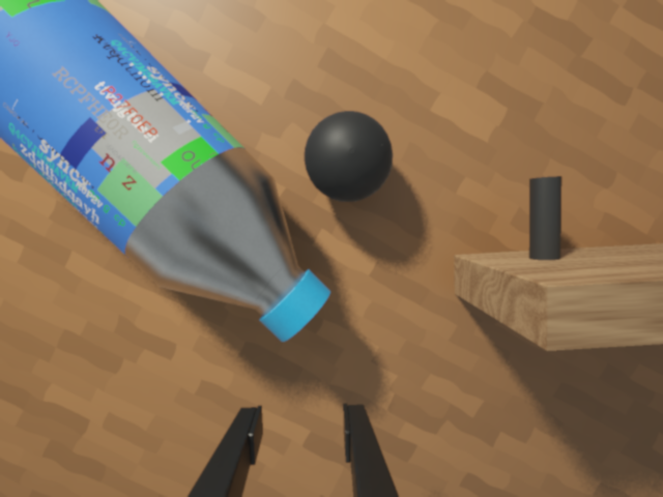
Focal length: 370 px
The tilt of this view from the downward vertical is 6°.
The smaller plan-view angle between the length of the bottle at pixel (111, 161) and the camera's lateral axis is 45°.
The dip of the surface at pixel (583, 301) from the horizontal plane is 0°.
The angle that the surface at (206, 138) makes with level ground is 53°.
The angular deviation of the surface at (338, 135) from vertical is 65°.
